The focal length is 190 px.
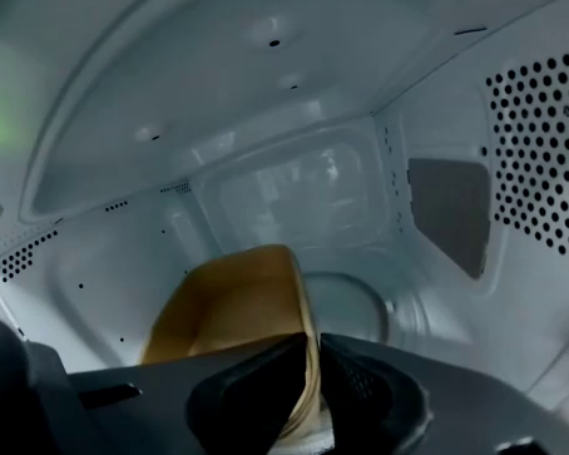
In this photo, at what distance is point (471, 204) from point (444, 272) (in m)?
0.071

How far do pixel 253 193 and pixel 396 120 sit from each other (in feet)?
0.674

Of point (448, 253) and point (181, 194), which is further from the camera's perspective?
point (181, 194)

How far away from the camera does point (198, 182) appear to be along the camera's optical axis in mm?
282

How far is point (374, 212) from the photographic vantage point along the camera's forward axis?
0.249 meters

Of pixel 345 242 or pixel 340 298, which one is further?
pixel 345 242

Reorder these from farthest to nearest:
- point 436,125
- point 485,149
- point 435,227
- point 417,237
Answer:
point 417,237 → point 435,227 → point 436,125 → point 485,149

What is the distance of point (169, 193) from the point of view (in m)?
0.261

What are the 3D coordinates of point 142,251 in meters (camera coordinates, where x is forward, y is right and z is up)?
(0.212, -0.176, -0.026)

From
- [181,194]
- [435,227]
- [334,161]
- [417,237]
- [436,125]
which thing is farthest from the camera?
[181,194]

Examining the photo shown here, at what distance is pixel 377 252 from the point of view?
230mm

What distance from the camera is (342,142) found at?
0.229 m

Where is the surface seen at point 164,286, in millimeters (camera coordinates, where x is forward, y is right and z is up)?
(229, -159, -73)

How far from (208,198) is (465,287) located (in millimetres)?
325

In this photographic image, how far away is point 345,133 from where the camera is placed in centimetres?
22.4

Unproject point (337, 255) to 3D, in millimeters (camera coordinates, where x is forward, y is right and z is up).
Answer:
(262, 76, -39)

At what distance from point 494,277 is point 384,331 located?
0.101 m

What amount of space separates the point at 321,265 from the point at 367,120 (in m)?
0.202

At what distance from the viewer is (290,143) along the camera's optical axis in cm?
24.1

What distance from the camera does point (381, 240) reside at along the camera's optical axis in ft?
0.816

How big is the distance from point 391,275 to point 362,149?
16.3 cm

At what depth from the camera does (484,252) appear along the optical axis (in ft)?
0.223

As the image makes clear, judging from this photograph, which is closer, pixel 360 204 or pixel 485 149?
pixel 485 149
